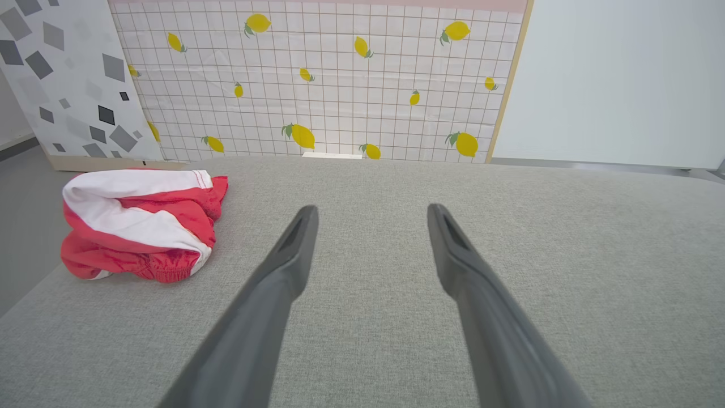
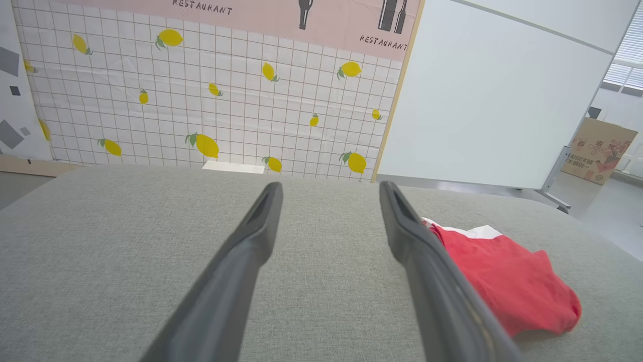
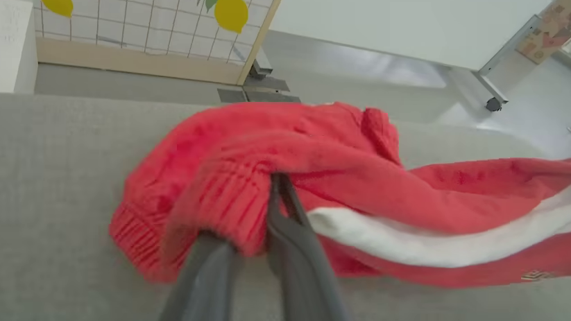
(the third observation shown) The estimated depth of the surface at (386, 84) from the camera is 49.5 in.
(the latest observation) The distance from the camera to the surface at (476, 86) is 63.5 in.
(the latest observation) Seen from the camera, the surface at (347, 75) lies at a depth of 46.4 in.
